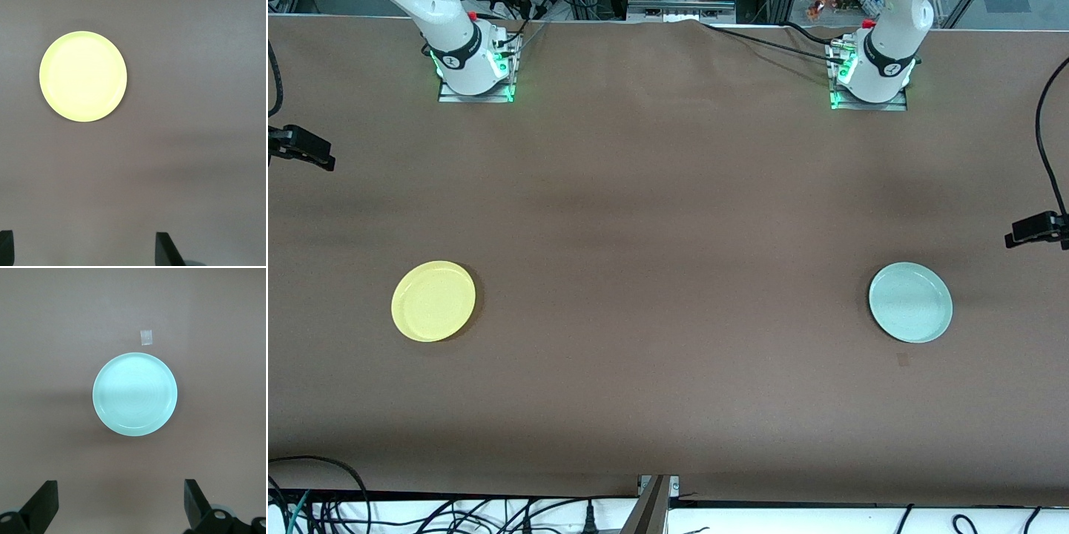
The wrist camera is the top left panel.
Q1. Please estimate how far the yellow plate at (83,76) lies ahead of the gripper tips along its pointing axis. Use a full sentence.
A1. Along the gripper's pointing direction, the yellow plate at (83,76) lies ahead of the fingertips by 38.1 cm.

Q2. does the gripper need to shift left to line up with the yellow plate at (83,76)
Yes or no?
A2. Yes

